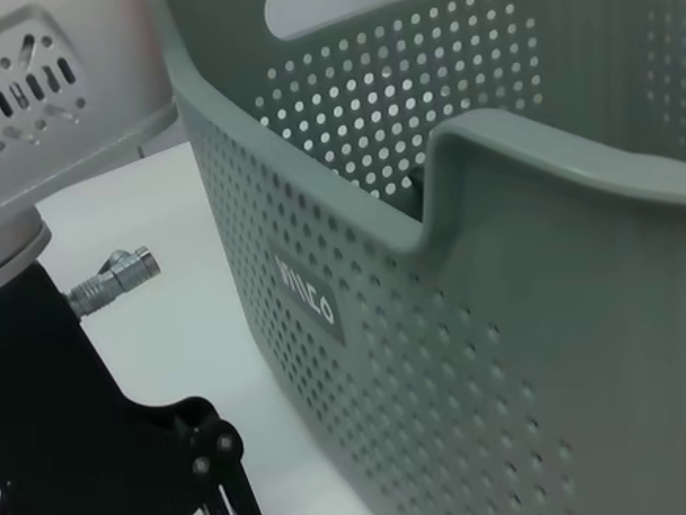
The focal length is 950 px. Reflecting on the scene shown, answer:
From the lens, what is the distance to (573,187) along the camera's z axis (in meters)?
0.15

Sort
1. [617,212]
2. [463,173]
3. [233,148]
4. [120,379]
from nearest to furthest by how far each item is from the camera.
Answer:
[617,212]
[463,173]
[233,148]
[120,379]

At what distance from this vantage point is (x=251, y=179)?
12.71 inches

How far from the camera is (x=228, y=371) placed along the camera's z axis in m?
0.46

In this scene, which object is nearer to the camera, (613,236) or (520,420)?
(613,236)

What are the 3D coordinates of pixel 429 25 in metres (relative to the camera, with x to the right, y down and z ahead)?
(0.043, -0.116, 0.488)

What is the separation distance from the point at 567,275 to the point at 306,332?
16.8 centimetres

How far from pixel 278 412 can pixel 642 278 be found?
287 mm

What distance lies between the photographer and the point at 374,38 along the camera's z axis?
479 mm

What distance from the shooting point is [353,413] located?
316 mm

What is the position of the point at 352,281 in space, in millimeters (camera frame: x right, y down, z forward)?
(3, 7, 268)

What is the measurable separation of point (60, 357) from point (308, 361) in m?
0.12

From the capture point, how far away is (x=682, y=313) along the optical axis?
0.516ft

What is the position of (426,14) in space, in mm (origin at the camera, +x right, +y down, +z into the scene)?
(41, -121, 485)

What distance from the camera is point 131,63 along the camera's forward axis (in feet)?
0.69

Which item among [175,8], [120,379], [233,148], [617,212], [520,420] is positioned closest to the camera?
[617,212]

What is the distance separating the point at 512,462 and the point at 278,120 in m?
0.28

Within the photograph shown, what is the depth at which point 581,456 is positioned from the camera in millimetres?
199

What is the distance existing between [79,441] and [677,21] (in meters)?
0.35

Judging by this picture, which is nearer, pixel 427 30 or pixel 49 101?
pixel 49 101

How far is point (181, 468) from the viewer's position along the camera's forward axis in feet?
0.88

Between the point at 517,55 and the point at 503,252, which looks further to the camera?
the point at 517,55
